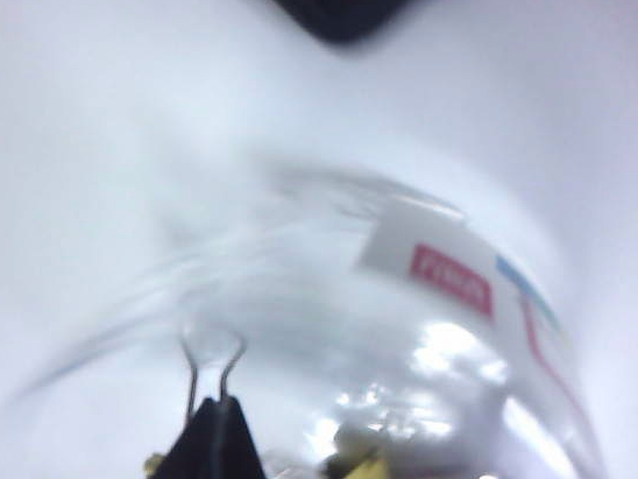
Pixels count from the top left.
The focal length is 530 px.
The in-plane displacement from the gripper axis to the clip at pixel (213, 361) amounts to 0.8 cm left and 3.2 cm down.
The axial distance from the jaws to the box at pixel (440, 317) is 2.8 cm.
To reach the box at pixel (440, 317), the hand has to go right.
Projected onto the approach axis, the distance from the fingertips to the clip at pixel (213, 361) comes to 4.3 cm.
